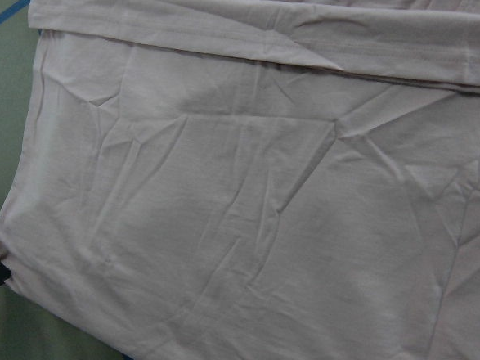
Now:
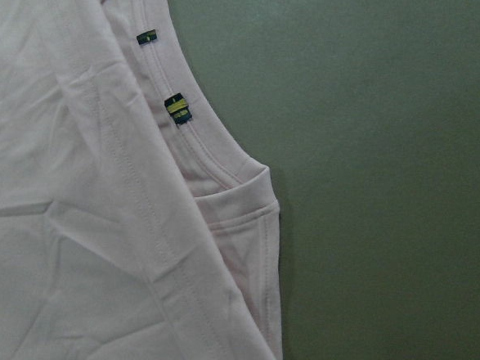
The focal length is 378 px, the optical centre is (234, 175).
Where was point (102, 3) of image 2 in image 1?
out of view
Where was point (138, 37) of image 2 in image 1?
out of view
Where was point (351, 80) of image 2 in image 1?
out of view
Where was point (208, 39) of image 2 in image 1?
out of view
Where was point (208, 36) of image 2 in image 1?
out of view
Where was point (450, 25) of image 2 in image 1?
out of view
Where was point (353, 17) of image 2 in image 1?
out of view
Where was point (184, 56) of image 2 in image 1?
out of view
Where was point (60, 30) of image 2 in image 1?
out of view
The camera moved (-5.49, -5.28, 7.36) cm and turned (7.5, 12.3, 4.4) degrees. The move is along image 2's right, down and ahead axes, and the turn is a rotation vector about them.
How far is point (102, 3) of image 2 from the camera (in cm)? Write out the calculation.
Match in image 1: out of view, so can't triangulate
Depth by eye ≈ 24.2 cm
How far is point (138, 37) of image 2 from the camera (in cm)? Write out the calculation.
Match in image 1: out of view, so can't triangulate
Depth by eye ≈ 23.5 cm
